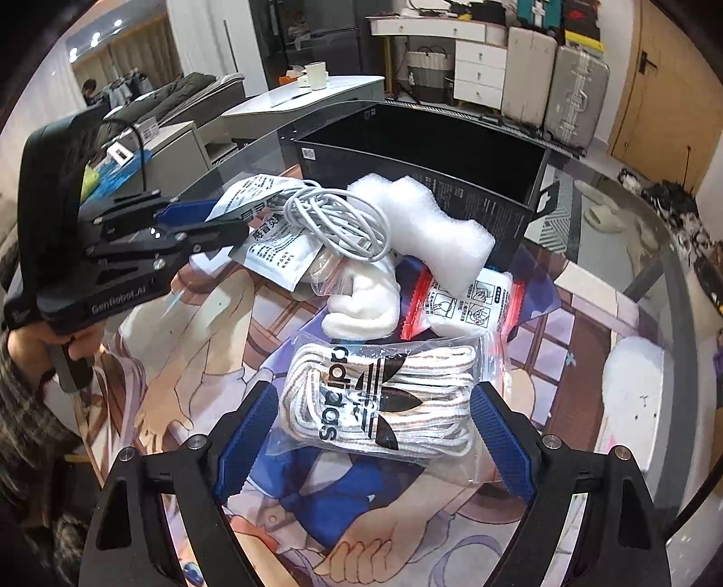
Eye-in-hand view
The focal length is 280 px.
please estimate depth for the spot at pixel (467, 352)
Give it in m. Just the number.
0.136
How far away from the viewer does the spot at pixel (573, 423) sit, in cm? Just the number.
13.2
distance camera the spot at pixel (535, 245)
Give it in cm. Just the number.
20.9
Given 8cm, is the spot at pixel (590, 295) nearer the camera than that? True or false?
False.
